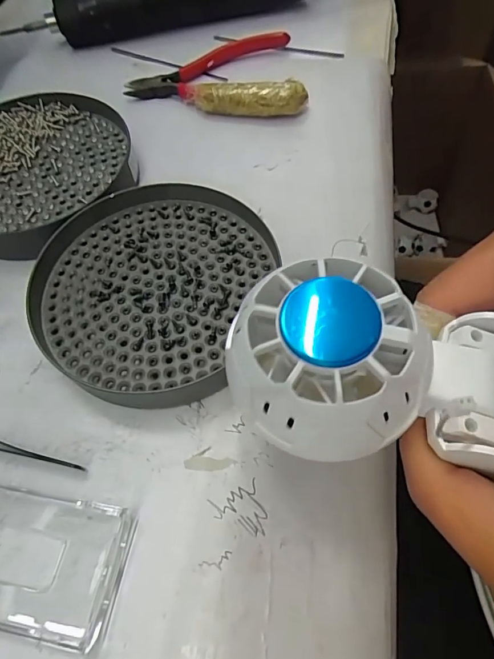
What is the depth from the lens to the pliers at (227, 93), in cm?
27.2
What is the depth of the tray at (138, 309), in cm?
19.8
